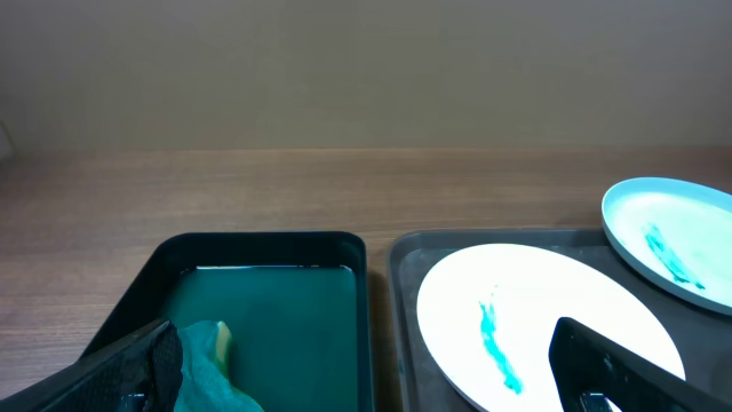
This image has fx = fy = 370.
pixel (192, 137) depth: 594 millimetres
farther item, pixel (300, 348) vs pixel (713, 32): pixel (713, 32)
pixel (366, 55) depth value: 539 millimetres
camera range to pixel (153, 124): 579 millimetres
